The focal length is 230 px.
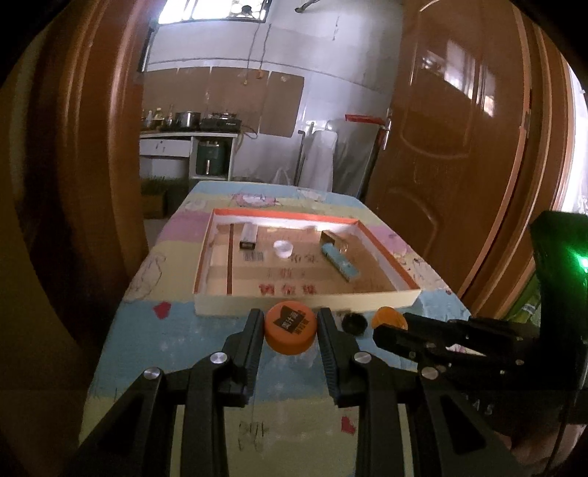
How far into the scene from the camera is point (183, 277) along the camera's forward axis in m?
0.271

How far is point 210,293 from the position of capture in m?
0.259

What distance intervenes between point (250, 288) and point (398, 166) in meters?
1.004

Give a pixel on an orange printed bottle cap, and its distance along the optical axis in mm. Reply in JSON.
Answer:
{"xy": [290, 326], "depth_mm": 115}

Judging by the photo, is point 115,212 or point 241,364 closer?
point 241,364

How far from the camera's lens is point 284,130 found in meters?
1.952

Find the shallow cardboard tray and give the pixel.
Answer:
[308,302]

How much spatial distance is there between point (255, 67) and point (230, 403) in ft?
7.776

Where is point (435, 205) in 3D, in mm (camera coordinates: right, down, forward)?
(542, -193, 710)

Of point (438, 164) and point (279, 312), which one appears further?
point (438, 164)

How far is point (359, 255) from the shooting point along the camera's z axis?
15.61 inches

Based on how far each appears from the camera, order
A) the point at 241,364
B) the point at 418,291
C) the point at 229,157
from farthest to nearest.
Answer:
1. the point at 229,157
2. the point at 418,291
3. the point at 241,364

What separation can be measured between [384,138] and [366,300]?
1.133 m

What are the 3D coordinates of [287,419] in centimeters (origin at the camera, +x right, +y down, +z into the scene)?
(-0.3, 13.6, 15.3)

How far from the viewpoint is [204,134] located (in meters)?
1.395

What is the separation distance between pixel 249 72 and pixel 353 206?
1.895 metres

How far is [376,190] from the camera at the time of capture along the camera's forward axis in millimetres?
1163

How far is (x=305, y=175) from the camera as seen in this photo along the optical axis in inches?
63.61

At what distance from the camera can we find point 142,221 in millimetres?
282
